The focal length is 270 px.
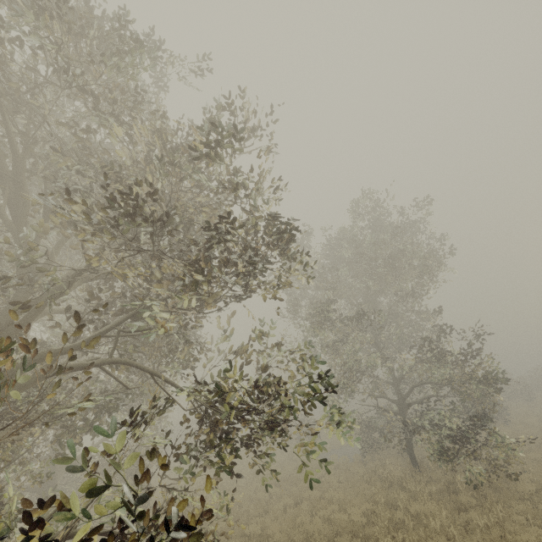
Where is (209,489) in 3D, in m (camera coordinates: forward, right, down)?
(2.39, -0.54, 1.93)

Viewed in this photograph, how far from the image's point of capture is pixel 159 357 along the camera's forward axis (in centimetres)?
781

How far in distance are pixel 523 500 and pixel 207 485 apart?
1500 centimetres

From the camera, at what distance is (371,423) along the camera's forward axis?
18094mm

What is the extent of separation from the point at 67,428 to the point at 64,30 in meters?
9.11

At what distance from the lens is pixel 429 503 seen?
1063 cm

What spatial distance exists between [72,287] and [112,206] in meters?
3.19

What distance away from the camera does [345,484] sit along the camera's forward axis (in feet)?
46.9

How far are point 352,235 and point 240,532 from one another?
14329mm

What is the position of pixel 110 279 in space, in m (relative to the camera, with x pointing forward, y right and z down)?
(7.27, -4.30, 0.24)

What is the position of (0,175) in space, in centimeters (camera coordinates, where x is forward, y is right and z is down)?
(670, -669, -236)

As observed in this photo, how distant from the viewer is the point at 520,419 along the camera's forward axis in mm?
21719

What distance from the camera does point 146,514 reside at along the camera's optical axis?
253 cm

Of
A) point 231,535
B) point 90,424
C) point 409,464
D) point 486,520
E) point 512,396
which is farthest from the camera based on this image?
point 512,396

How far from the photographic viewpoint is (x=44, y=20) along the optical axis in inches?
167

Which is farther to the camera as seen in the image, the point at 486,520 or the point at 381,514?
the point at 381,514

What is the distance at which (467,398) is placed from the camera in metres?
12.4

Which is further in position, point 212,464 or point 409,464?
point 409,464

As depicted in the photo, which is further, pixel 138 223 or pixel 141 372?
pixel 141 372

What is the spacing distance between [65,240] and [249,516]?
1428 centimetres

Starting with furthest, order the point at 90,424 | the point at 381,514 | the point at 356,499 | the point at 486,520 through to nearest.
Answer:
the point at 356,499 > the point at 381,514 > the point at 486,520 > the point at 90,424

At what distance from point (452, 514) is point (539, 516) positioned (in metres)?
2.60

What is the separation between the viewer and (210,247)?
4.84 m
